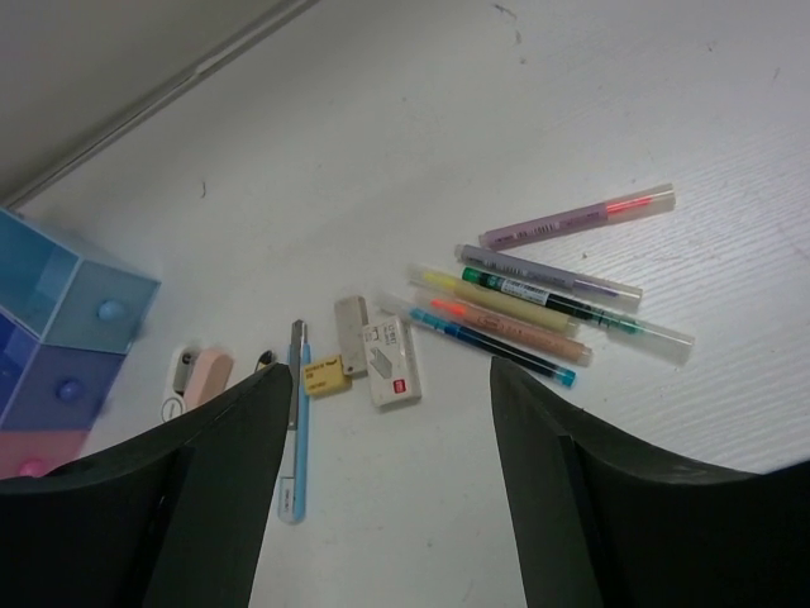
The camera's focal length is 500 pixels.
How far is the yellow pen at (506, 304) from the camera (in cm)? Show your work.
True span: about 12.1 cm
Endpoints: (407, 270), (575, 328)
Span in pixels = sqrt((575 - 407)^2 + (328 - 270)^2) = 178 px
Depth = focal length * true span / span in pixels = 500 * 12.1 / 178 = 34.0 cm
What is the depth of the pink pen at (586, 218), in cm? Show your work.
True span: about 11.8 cm
Endpoints: (482, 246), (674, 195)
Span in pixels = sqrt((674 - 482)^2 + (246 - 195)^2) = 199 px
Depth = focal length * true span / span in pixels = 500 * 11.8 / 199 = 29.6 cm
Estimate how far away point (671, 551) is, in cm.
5.3
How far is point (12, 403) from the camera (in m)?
0.375
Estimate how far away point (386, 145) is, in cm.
38.9
